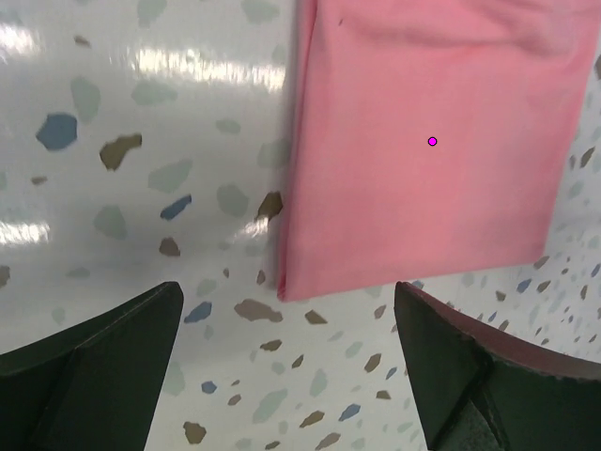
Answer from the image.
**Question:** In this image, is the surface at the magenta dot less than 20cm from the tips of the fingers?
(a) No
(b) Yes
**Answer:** b

